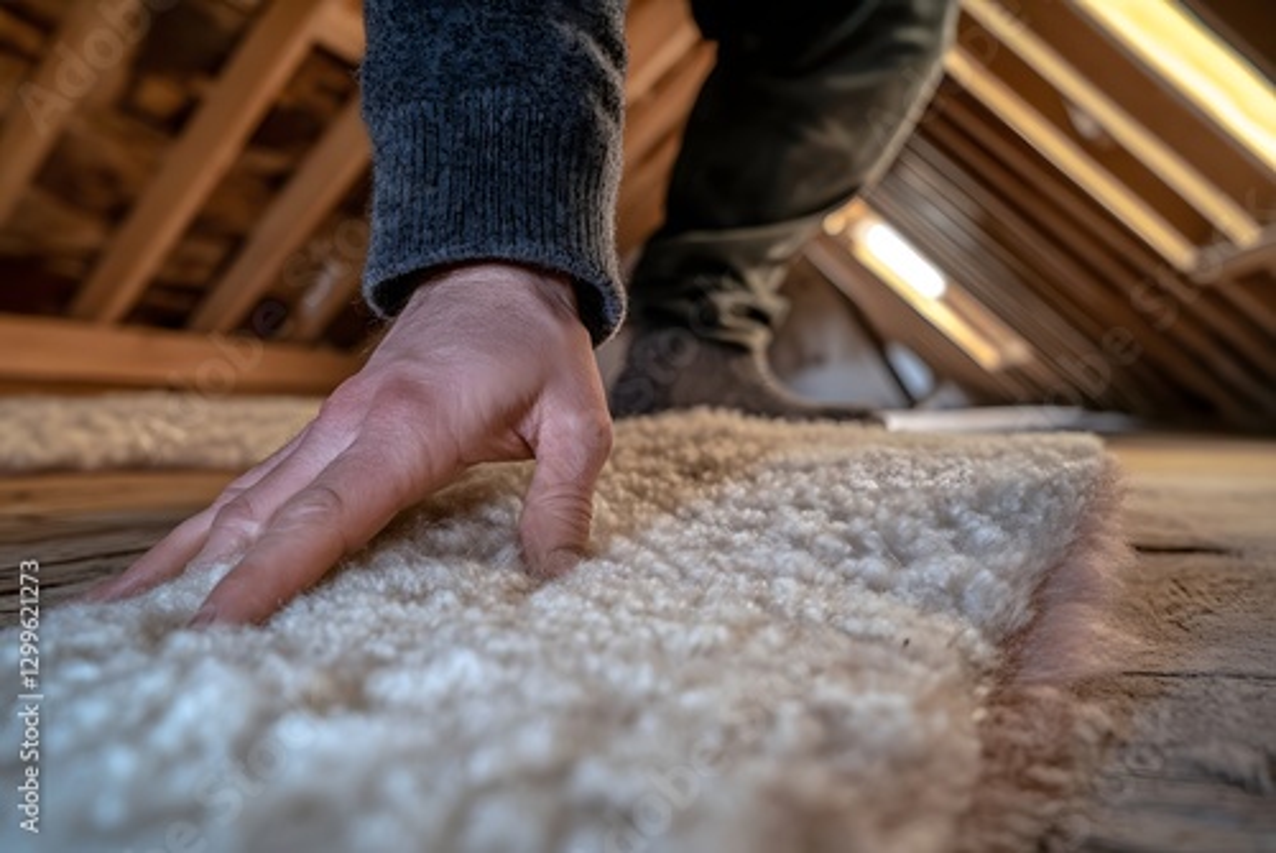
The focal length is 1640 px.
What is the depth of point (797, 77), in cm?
129.5
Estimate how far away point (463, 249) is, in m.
0.734
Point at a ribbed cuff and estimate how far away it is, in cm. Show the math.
Position in the image: (496, 197)
Edge pixels: (373, 182), (613, 213)
Apparent span = √((613 - 373)² + (213 - 182)²) = 242 px
True span ≈ 10.9 cm
Distance from the camera = focal length × true span / apparent span = 1640 × 10.9 / 242 = 73.9 cm
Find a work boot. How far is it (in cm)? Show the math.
Position in the image: (710, 381)
Edge pixels: (626, 363), (879, 420)
Apparent span = √((879 - 626)² + (420 - 363)²) = 259 px
True span ≈ 20.9 cm
Distance from the camera = focal length × true span / apparent span = 1640 × 20.9 / 259 = 132.3 cm
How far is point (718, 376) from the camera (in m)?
1.331
